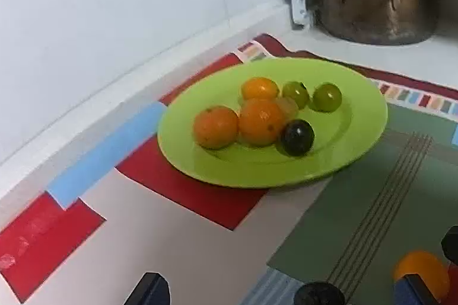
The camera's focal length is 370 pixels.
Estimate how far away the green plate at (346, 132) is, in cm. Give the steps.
Actual size ≈ 21.7 cm
Edges: (158, 139), (386, 106)
Size in pixels = √((386 − 158)² + (139 − 106)²) = 230 px
Depth = focal length × actual size ÷ size in pixels = 370 × 21.7 ÷ 230 = 34.9 cm
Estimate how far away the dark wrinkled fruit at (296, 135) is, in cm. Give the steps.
Actual size ≈ 3.0 cm
Edges: (296, 119), (296, 156)
Size in pixels = 156 − 119 = 37 px
Depth = focal length × actual size ÷ size in pixels = 370 × 3.0 ÷ 37 = 30.0 cm
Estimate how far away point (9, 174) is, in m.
0.266
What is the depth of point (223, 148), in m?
0.324
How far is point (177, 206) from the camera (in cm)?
28.6
